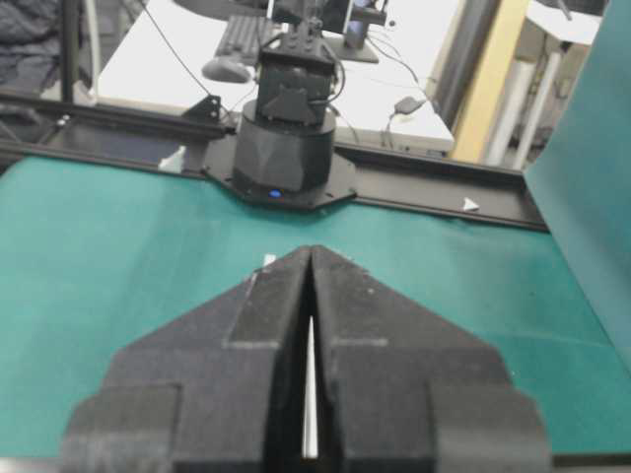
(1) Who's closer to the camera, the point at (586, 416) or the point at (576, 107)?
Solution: The point at (586, 416) is closer to the camera.
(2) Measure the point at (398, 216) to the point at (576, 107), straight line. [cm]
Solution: The distance is about 26.1cm.
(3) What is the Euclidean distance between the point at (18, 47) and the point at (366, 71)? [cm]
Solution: About 103.2cm apart.
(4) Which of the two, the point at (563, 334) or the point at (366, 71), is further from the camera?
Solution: The point at (366, 71) is more distant.
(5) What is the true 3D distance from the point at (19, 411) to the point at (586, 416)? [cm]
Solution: About 47.2cm, straight-line.
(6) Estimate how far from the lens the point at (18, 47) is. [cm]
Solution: The point at (18, 47) sits about 180.8cm away.
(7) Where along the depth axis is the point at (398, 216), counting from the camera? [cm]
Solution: I'd estimate 83.5cm.
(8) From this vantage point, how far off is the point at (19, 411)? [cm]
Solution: 46.1cm, roughly.
